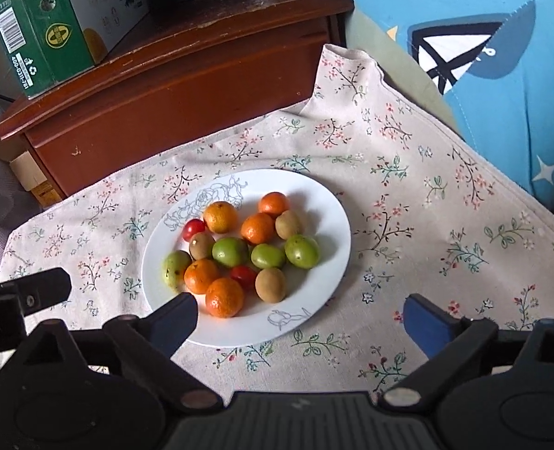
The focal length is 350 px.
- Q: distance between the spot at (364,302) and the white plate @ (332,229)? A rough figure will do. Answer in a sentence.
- The segment joining the spot at (364,302) and the white plate @ (332,229) has a length of 7 cm.
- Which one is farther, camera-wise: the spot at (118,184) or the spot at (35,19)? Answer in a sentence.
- Comparing the spot at (118,184) with the spot at (35,19), the object at greater depth is the spot at (118,184).
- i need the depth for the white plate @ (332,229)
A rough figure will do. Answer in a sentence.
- The white plate @ (332,229) lies at roughly 31 cm from the camera.
